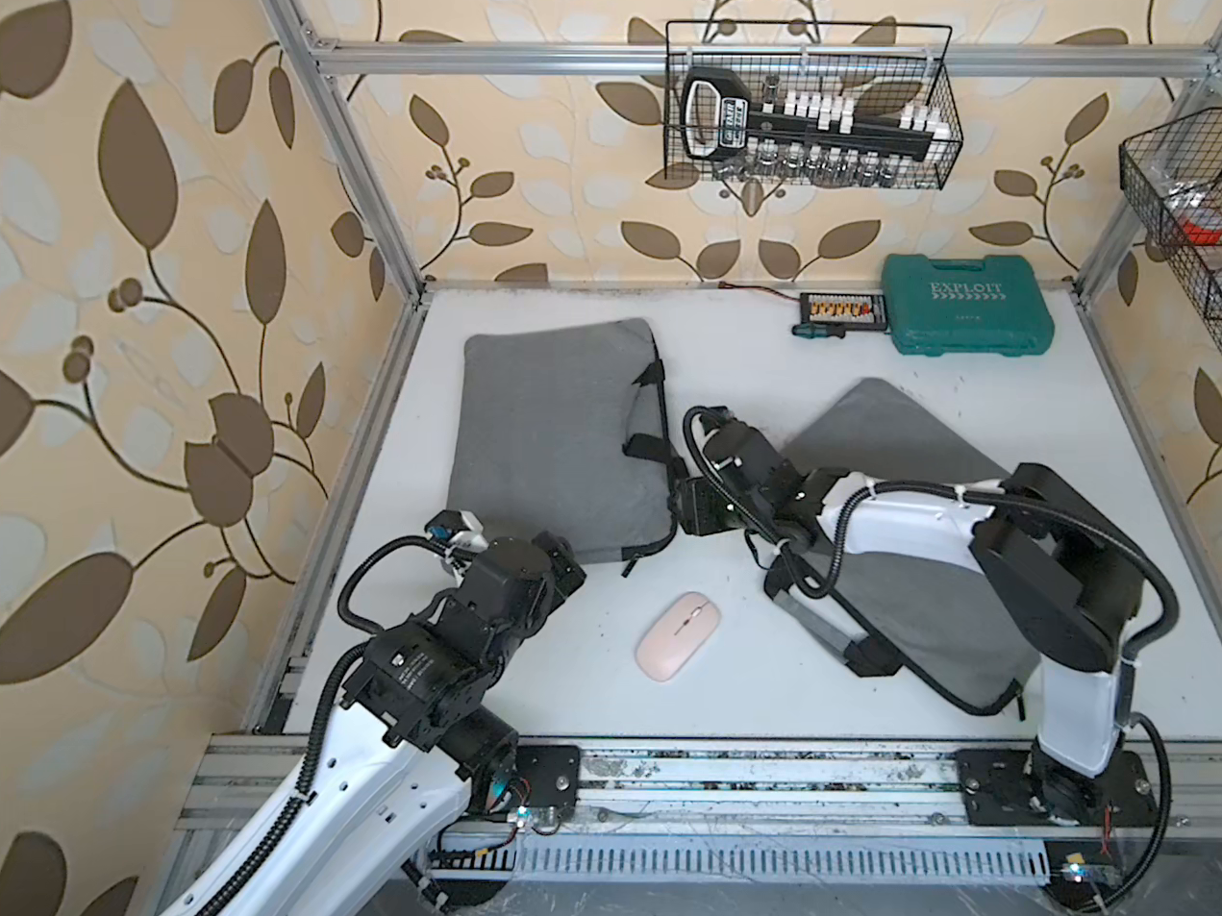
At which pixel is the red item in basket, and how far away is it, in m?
(1201, 225), 0.824 m
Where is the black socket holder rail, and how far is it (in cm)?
(718, 121), 86.8 cm
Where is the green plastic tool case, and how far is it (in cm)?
(996, 306), 114.3 cm
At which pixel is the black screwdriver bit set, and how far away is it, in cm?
(822, 314), 117.3 cm
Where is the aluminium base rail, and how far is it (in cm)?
(632, 792), 76.1 cm
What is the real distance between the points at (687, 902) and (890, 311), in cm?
83.6
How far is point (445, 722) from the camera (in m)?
0.53
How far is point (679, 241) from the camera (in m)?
1.21
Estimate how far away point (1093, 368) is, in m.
1.13
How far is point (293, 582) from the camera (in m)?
0.94
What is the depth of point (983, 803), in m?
0.74
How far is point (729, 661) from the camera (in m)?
0.84
